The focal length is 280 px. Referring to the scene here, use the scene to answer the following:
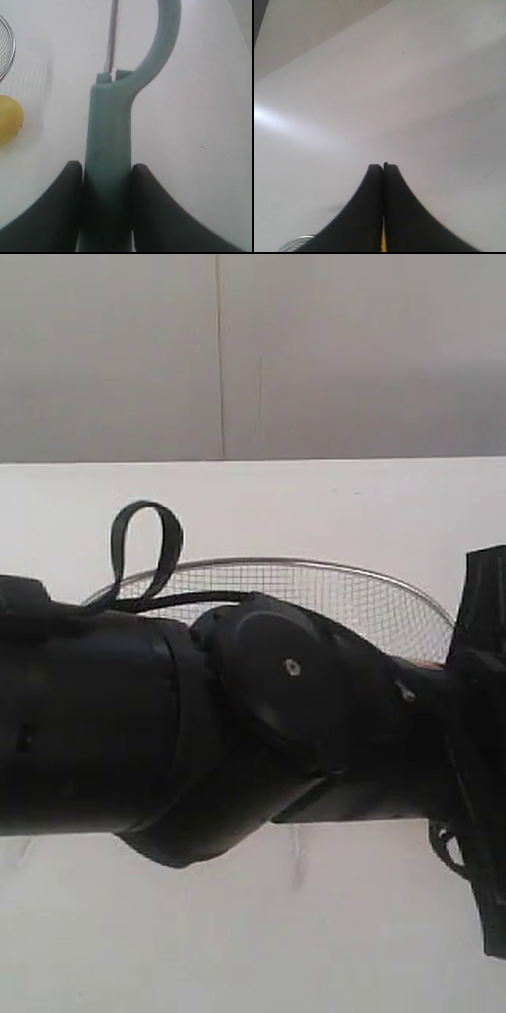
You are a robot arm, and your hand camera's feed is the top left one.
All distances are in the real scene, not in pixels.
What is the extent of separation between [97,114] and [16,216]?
0.829ft

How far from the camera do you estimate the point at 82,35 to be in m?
0.46

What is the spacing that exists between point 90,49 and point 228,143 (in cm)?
25.2

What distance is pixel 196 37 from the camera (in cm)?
49.1

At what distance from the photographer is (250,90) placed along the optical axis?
44.4 centimetres

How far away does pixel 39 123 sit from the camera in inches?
14.70

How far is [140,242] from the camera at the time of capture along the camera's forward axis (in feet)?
0.31

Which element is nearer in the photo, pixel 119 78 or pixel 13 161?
pixel 119 78

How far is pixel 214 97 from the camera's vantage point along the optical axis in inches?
16.90

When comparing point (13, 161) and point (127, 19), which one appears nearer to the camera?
point (13, 161)

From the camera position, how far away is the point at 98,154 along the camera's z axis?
10.8 cm

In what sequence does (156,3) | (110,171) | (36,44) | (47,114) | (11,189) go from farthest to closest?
(156,3) > (36,44) > (47,114) > (11,189) > (110,171)

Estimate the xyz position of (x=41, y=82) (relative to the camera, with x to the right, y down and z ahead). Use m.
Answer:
(-0.125, -0.065, 0.406)

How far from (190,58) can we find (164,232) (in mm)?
427

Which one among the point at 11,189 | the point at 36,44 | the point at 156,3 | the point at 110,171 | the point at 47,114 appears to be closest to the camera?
the point at 110,171

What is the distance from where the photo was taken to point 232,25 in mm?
517

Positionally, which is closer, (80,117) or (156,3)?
(80,117)

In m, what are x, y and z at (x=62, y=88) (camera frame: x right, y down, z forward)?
(-0.094, -0.056, 0.405)

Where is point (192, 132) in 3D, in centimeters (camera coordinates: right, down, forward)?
(9.2, 0.8, 39.5)

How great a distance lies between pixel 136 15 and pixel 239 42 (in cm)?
18.7

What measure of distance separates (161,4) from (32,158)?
279 mm

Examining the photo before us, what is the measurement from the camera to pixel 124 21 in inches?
19.27

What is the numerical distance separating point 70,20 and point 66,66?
4.18 inches
